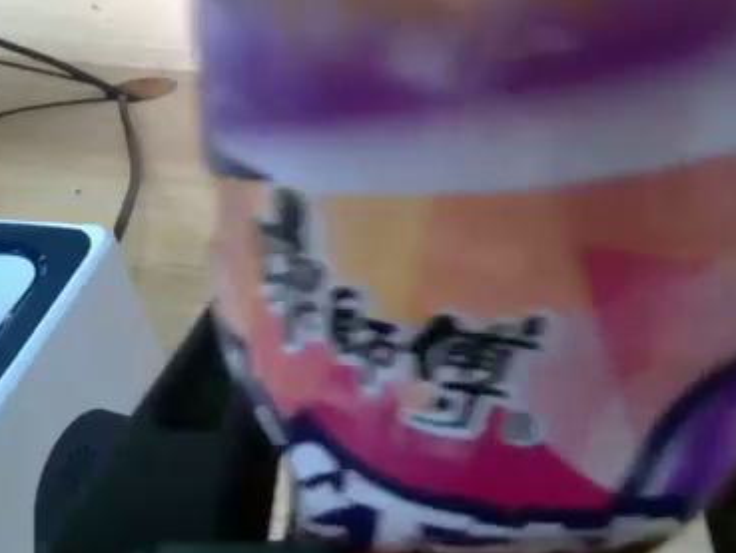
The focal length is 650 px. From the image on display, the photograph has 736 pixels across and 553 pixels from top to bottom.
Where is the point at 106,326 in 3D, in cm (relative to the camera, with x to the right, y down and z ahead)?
(-7.7, 1.5, 20.3)

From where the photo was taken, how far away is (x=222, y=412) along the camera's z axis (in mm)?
87

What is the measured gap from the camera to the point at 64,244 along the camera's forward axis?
0.204 m

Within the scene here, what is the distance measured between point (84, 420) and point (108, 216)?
18.8 centimetres

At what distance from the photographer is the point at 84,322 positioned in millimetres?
193

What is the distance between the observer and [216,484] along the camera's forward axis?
0.252ft

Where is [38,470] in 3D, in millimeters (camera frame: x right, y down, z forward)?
(-83, 49, 176)

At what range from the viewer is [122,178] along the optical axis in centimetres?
39.5

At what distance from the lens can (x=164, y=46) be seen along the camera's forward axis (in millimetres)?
499

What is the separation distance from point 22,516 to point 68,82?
0.425m

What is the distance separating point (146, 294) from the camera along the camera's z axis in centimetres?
30.4

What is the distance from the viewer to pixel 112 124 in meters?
0.456

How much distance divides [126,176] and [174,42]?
5.89 inches

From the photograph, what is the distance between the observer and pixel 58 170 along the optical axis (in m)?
0.407

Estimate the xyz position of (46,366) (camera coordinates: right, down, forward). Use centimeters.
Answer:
(-8.3, 2.3, 17.9)

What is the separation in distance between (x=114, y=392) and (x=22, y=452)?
0.124 feet
